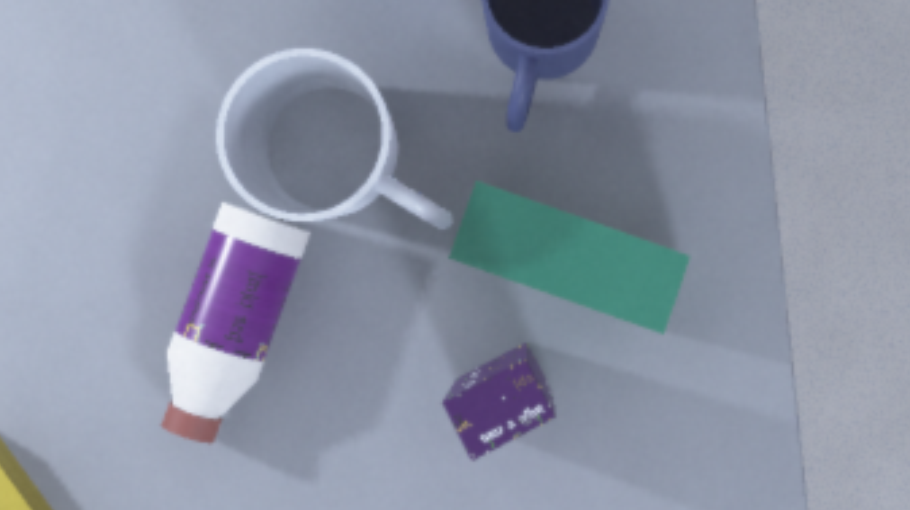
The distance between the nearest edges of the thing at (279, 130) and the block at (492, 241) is 0.4 centimeters.
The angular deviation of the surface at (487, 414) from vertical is 90°.
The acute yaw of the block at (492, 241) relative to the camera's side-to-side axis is 20°.
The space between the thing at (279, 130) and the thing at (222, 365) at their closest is 0.7 centimeters.
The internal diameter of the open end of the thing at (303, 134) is 7.9 centimeters.
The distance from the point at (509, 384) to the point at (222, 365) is 17.8 centimeters.
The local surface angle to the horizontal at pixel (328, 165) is 0°.
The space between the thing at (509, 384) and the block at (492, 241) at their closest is 3.0 centimeters.
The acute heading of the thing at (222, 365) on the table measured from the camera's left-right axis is 71°.
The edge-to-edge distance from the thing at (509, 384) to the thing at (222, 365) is 10.2 centimeters.
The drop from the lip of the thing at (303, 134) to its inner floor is 10.0 centimeters.
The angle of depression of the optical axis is 87°.
